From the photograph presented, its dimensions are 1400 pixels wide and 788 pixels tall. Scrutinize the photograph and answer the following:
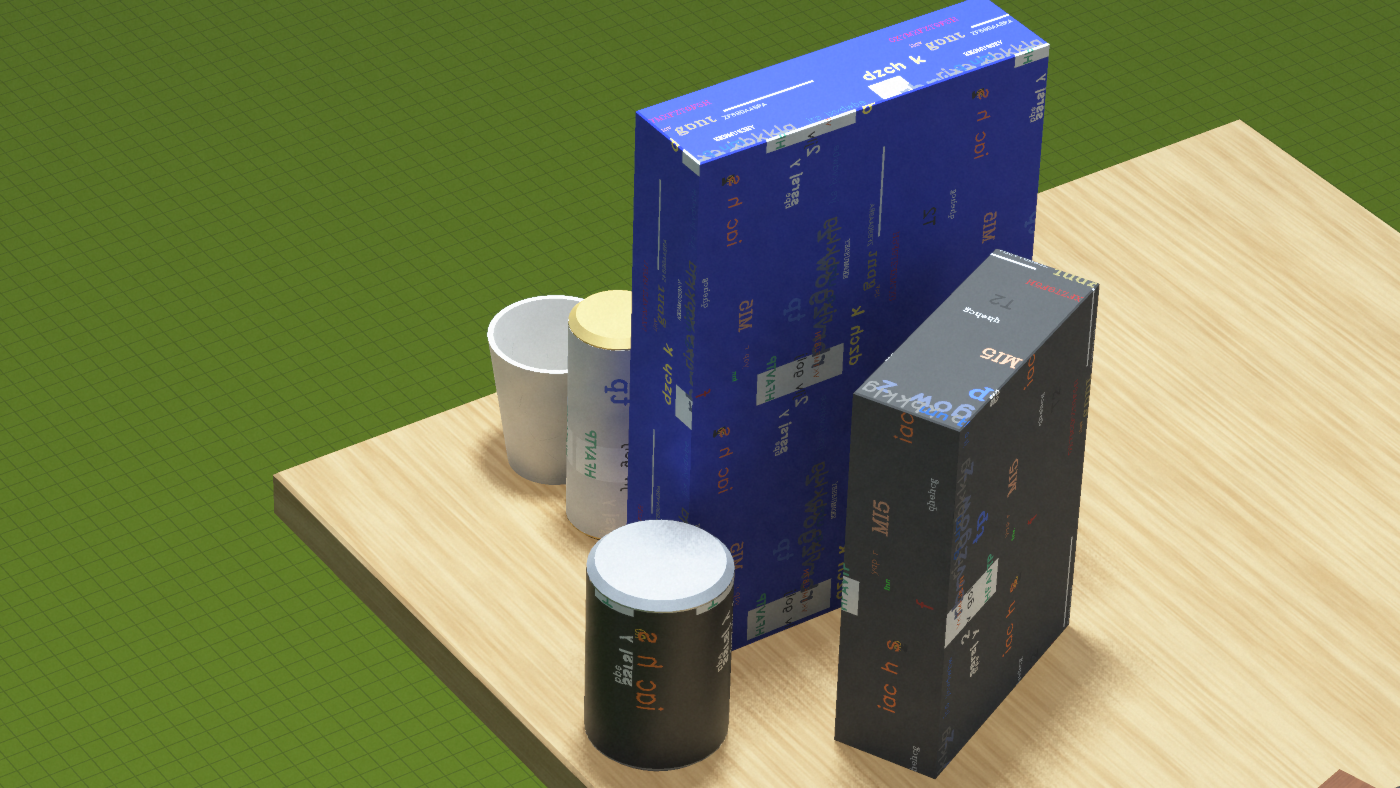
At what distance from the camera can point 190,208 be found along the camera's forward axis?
14.962ft

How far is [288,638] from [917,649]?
1699mm

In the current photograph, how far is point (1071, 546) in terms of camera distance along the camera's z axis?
2507 millimetres

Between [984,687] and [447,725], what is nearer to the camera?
[984,687]

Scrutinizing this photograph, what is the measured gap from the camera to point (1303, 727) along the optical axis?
2.480 meters

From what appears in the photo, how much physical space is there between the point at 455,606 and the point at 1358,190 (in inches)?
88.67

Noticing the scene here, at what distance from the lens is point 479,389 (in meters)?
4.333

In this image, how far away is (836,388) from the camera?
246.0 cm

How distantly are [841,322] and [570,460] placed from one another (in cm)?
21.0

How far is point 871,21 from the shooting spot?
487.2 centimetres

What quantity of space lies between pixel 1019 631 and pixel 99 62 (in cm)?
245.6

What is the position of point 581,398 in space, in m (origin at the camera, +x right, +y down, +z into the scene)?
(-0.063, 0.002, 2.541)

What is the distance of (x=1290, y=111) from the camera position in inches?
187.12

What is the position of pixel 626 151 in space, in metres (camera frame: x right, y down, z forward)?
(-0.071, -0.235, 4.662)

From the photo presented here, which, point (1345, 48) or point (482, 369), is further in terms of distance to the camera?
point (1345, 48)

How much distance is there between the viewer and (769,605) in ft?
8.254

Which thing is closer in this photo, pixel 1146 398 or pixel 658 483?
pixel 658 483

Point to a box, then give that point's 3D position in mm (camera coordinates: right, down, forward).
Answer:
(963, 510), at (129, 57, 2349)
